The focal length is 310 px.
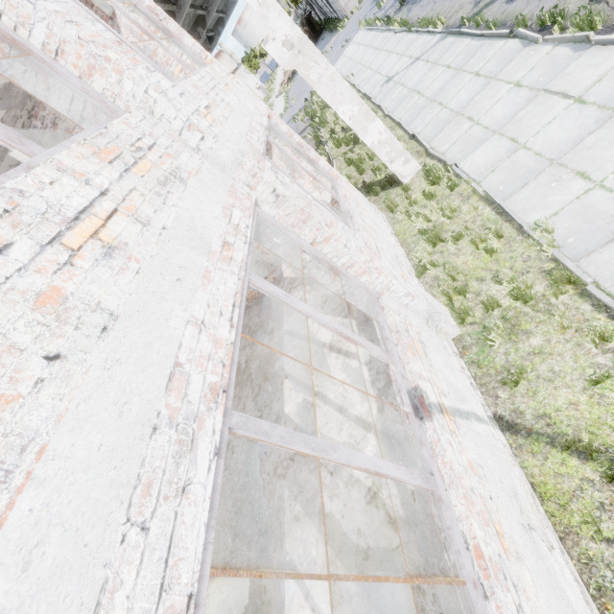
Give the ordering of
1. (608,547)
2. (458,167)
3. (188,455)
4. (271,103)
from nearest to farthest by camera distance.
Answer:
(188,455), (608,547), (458,167), (271,103)

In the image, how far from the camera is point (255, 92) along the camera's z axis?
216ft

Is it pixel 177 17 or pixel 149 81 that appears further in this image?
pixel 177 17

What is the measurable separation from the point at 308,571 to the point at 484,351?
13.3ft

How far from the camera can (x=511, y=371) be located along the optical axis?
441cm

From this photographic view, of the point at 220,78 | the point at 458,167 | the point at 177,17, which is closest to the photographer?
the point at 220,78

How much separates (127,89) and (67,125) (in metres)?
5.74

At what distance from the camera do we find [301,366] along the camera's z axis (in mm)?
6449

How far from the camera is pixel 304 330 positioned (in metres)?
7.04

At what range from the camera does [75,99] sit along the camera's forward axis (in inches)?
109

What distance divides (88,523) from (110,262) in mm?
1163

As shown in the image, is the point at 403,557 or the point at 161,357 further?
the point at 403,557

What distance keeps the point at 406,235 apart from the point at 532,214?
2802mm

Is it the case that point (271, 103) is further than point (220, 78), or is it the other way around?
point (271, 103)

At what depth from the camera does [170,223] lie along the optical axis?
2123mm

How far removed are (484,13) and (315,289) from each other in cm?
1067

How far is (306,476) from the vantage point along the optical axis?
4.91 meters

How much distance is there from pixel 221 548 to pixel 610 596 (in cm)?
561

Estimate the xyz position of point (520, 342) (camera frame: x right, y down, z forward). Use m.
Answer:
(3.13, 0.53, 4.50)

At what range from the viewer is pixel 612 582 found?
9.53ft

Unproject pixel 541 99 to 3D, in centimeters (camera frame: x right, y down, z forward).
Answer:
(482, -427, 631)

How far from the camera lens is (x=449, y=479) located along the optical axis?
2.63m

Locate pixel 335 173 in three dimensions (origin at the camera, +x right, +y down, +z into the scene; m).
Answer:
(0.71, -3.38, 7.75)
